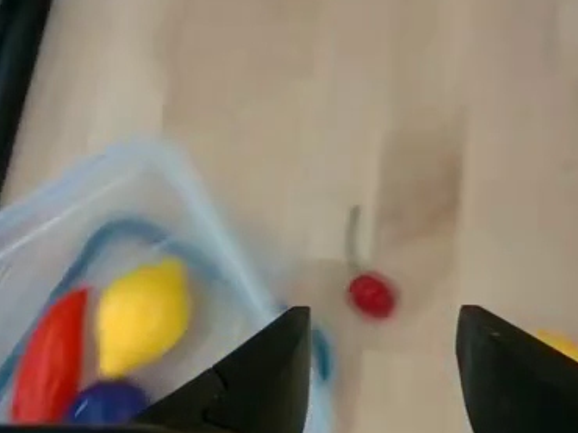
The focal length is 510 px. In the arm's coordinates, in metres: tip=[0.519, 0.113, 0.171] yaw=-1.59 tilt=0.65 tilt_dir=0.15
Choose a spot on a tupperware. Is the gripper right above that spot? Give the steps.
Tupperware: pixel (27, 293)
Where the gripper would land: (403, 365)
Error right in the picture: about -0.210 m
Error up in the picture: about 0.041 m
Picture right, in the arm's axes = (cos(yaw), sin(yaw)) = (cos(-1.59), sin(-1.59)) = (-0.019, -1.000)
Picture up, in the arm's axes = (-sin(yaw), cos(yaw)) = (1.000, -0.019)
Move = error right * picture right + error up * picture up = -0.210 * (-0.019, -1.000) + 0.041 * (1.000, -0.019) = (0.045, 0.209) m
New position = tip + move = (0.519, 0.113) + (0.045, 0.209) = (0.564, 0.322) m
Distance to move = sqrt(0.045^2 + 0.209^2) = 0.214 m
Lined up (within 0.02 m)? 0.214 >= 0.02, so no
